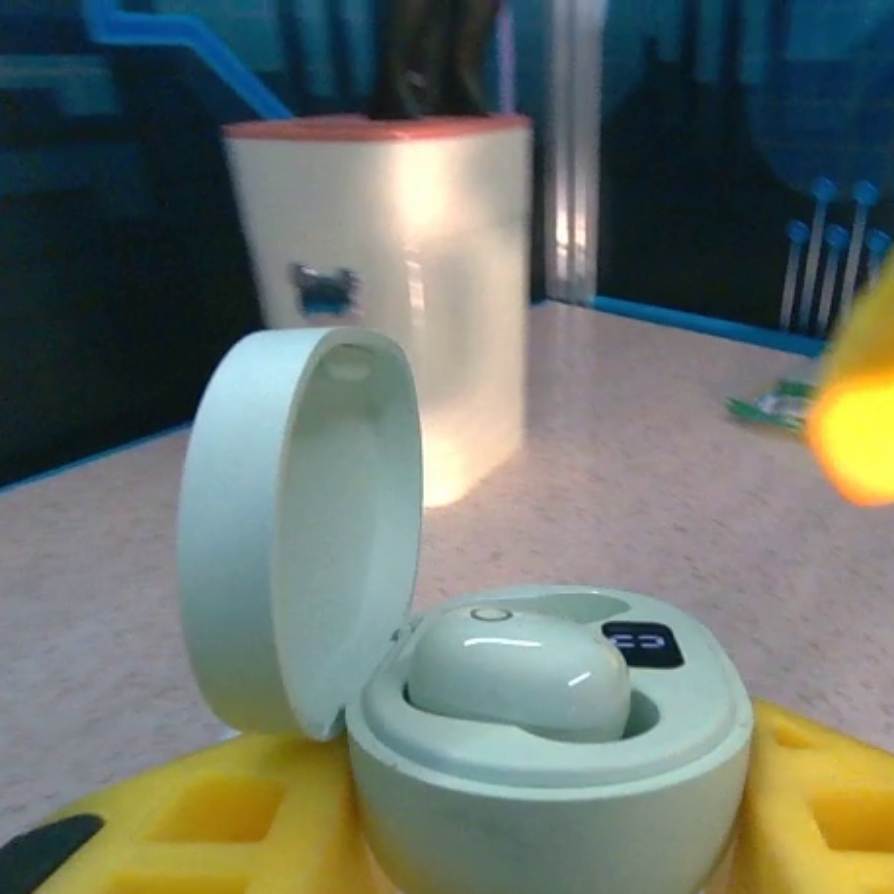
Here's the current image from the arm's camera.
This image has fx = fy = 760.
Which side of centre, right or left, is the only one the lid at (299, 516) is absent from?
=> right
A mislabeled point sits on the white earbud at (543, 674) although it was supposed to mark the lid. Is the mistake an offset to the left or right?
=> right
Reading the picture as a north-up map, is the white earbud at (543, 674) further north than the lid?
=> no
